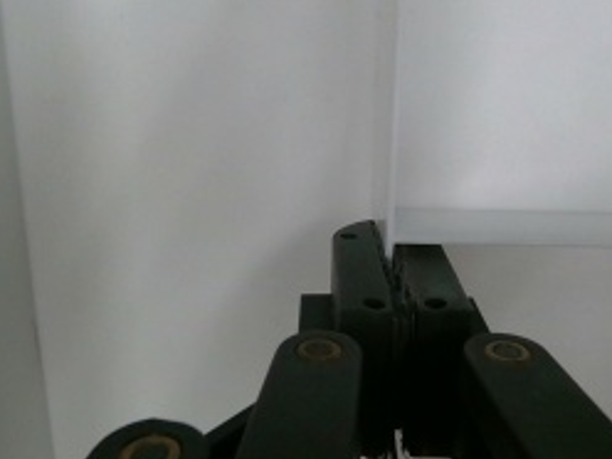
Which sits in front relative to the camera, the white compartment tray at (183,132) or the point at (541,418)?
The point at (541,418).
